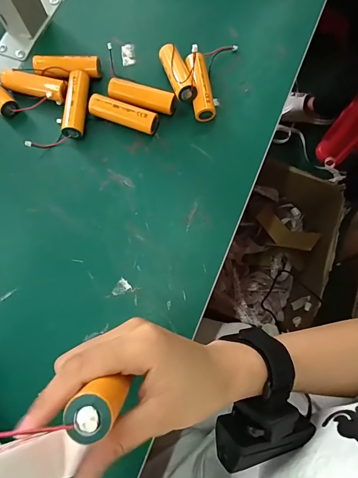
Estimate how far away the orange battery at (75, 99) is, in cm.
35.3
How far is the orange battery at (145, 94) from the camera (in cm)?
35.1
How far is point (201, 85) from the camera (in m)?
0.342
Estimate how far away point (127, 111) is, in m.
0.335
